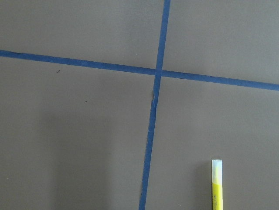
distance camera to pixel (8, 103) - 320 millimetres.
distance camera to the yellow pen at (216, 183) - 318 millimetres.
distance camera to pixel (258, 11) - 330 millimetres.
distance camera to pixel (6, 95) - 321 millimetres.
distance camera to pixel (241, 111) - 329 millimetres.
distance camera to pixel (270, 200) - 329 millimetres.
